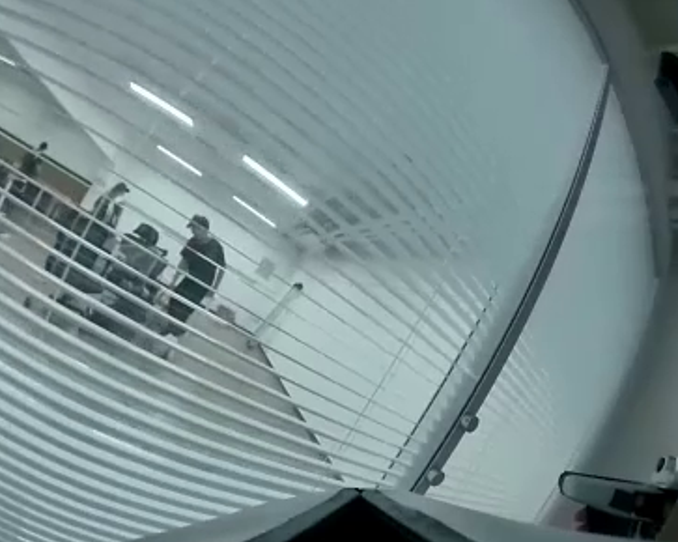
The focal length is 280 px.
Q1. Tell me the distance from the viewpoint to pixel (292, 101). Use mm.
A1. 290 mm.

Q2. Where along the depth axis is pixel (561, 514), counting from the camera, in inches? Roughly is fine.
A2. 29 in.

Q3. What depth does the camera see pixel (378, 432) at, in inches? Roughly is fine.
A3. 13 in.

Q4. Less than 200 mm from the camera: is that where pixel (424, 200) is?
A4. No.

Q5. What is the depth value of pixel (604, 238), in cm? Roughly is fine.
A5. 63 cm.

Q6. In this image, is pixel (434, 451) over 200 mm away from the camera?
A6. Yes.

